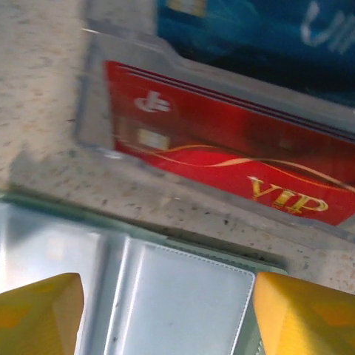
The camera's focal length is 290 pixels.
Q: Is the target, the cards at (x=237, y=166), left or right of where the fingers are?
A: Right.
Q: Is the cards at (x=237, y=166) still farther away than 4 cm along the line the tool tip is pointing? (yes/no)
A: No.
